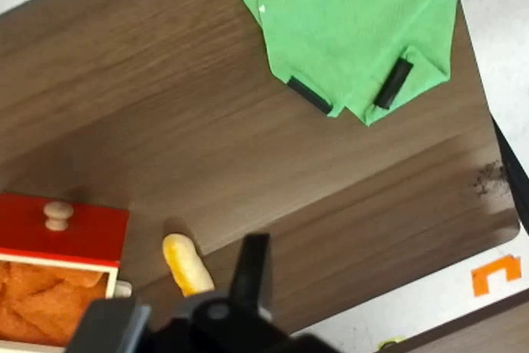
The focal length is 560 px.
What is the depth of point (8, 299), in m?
0.49
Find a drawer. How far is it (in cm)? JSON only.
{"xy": [47, 241], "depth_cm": 46.9}
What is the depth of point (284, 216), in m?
0.59
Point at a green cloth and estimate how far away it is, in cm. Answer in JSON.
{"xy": [355, 5], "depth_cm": 46.2}
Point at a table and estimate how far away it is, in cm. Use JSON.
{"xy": [132, 144], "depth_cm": 51.3}
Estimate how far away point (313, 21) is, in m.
0.47
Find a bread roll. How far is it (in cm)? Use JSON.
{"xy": [189, 267], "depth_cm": 56.7}
